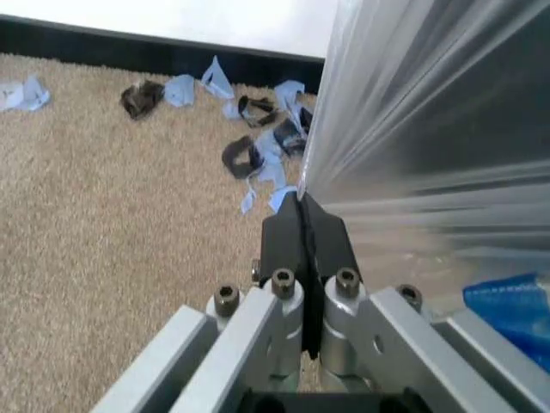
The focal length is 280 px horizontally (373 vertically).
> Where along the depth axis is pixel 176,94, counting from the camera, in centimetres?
about 45.2 centimetres
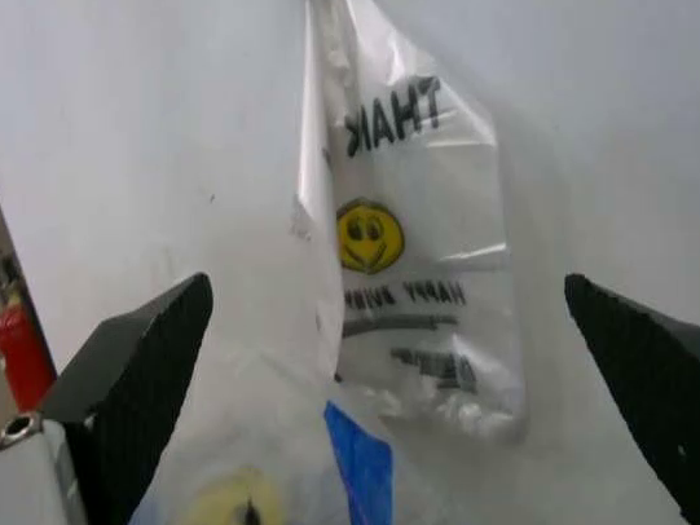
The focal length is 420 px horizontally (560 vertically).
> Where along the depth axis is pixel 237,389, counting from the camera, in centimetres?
about 62.0 centimetres
